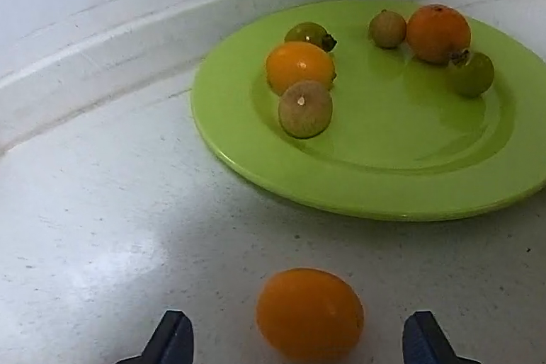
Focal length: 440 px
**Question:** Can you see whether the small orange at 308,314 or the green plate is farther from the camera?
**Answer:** The green plate.

